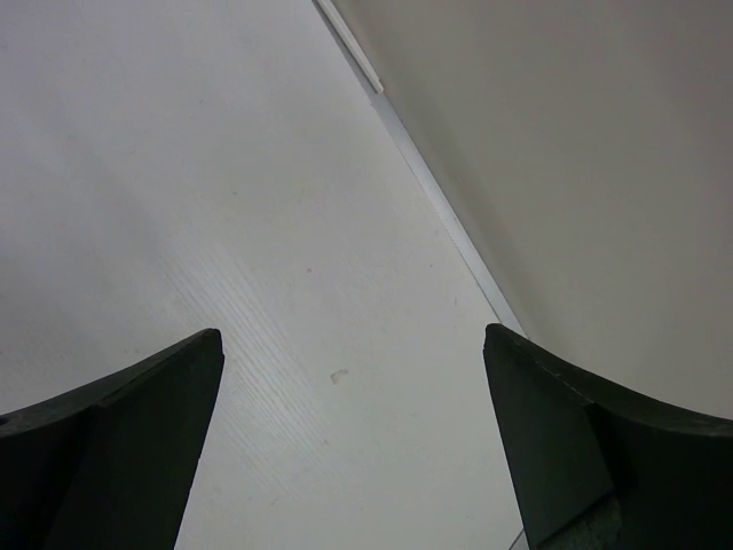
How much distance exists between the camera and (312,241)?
15.31 inches

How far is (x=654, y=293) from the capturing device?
37.5 cm

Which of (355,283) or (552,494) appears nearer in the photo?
(552,494)

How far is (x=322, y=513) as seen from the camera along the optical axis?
37.1 cm

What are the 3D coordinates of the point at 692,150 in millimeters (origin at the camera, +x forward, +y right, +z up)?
(292, 211, 83)

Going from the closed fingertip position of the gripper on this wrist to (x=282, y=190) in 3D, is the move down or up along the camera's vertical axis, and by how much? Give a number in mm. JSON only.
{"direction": "up", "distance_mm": 93}

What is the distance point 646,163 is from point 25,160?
0.426 metres

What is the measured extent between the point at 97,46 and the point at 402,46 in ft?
0.824

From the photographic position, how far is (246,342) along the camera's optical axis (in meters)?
0.355

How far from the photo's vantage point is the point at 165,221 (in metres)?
0.334

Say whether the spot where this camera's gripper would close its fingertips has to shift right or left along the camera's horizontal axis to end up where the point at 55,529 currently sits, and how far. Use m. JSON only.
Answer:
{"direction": "left", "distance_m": 0.044}

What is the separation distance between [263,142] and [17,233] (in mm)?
185

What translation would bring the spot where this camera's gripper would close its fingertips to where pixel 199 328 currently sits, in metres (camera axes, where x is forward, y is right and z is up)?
(0.190, -0.122, -0.018)

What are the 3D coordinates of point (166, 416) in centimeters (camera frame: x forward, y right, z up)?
(10.7, -4.8, -3.3)

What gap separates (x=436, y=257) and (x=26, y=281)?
332mm

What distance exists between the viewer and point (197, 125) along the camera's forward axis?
352 millimetres

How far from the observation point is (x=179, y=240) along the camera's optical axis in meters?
0.338

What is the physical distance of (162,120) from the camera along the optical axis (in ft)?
1.113

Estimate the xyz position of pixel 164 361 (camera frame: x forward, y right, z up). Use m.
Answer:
(0.110, -0.050, -0.020)

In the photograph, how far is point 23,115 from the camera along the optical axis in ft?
0.979

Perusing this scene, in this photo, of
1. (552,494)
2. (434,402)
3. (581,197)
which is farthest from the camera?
(434,402)

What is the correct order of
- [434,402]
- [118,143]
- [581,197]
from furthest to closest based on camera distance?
1. [434,402]
2. [581,197]
3. [118,143]

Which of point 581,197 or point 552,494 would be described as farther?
point 581,197

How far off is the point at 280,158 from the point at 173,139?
0.275ft

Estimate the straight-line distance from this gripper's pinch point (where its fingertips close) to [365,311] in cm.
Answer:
25.9

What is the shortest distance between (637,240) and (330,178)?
25.9cm
